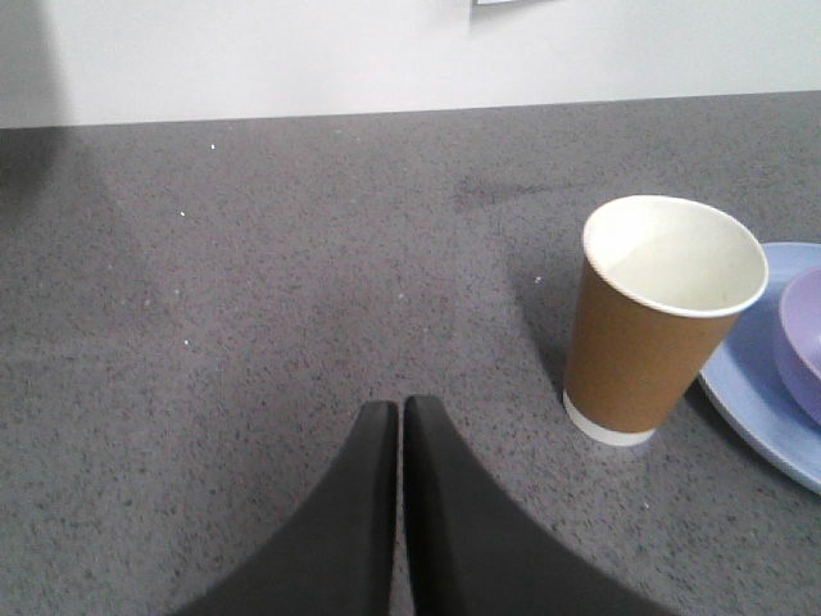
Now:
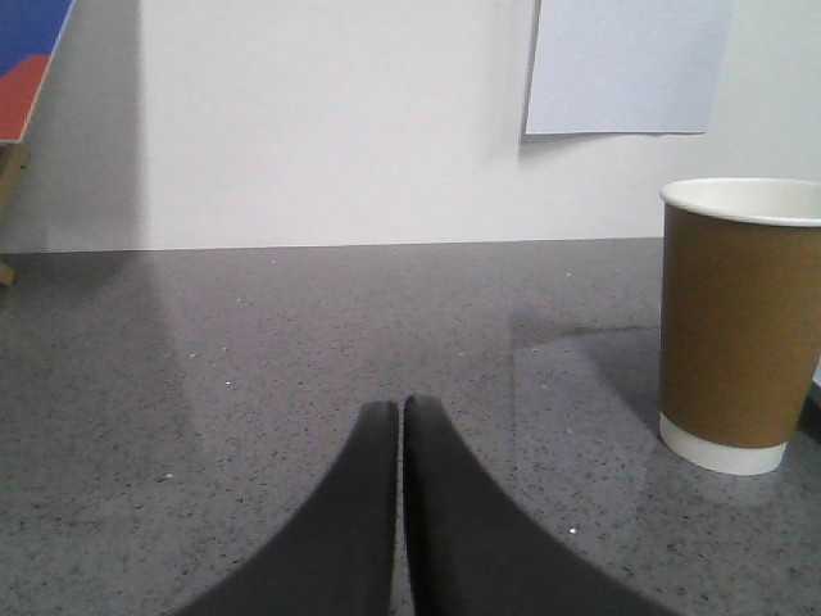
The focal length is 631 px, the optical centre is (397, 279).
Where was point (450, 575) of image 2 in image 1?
on the gripper
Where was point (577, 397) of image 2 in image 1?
[500, 353]
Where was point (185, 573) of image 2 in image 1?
[176, 571]
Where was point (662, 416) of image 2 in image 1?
[566, 393]
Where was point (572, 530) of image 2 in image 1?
hidden
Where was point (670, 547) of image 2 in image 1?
[553, 527]
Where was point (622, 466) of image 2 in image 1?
[528, 438]
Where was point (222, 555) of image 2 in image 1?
[205, 554]
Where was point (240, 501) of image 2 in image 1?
[213, 493]
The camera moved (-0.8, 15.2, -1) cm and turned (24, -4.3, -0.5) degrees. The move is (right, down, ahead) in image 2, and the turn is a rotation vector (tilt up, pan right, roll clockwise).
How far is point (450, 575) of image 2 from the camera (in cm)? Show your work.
Match in image 1: it moves with the camera, so can't triangulate
Depth: about 6.5 cm
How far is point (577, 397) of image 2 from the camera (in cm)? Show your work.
Match in image 1: (500, 353)
Lens distortion: small
Without the rotation = (500, 353) rotated by (-24, 4.3, 0.5) degrees = (568, 659)
Parallax in y = 659 - 397 = 262 px
Pixels from centre = 659 - 279 = 380 px
Depth = (focal length * move down - pixels from centre * move ahead) / parallax = (631 * 15.2 - 380 * (-1)) / 262 = (9591.2 - (-380)) / 262 = 9971.2 / 262 = 38.1 cm
